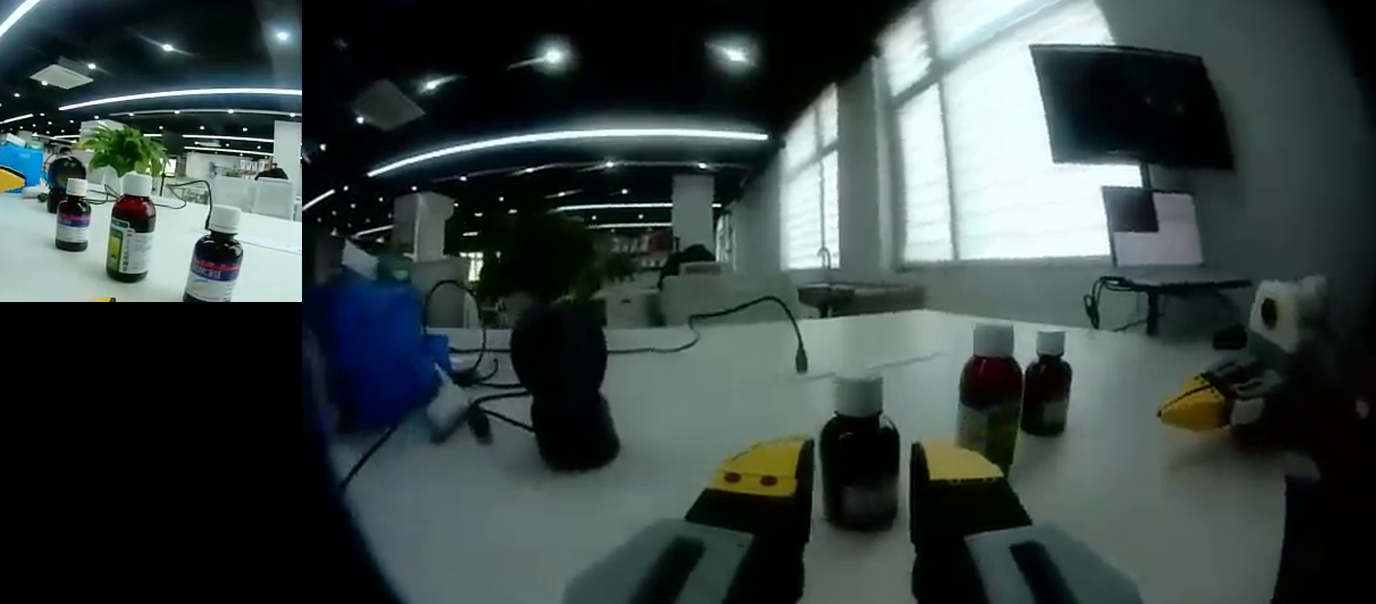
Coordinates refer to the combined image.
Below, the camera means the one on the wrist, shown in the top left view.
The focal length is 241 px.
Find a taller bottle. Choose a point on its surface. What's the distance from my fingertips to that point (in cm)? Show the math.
Where the fingertips would meet: at (144, 283), depth ~ 12.8 cm
Taller bottle: at (131, 228), depth ~ 23.9 cm
Forward = object depth - fingertip depth = 23.9 - 12.8 = 11.1 cm
Right of the fingertips ~ -0.5 cm
Down from the fingertips ~ -1.1 cm
Straight-line distance = sqrt(forward**2 + right**2 + down**2) = sqrt(11.1**2 + (-0.5)**2 + (-1.1)**2) = 11.2 cm
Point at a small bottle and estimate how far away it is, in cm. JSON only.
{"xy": [74, 220], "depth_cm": 31.2}
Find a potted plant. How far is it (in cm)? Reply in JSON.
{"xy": [119, 149], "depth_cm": 97.2}
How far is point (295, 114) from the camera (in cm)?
386.6
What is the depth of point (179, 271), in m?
0.288
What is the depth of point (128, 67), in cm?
368.6
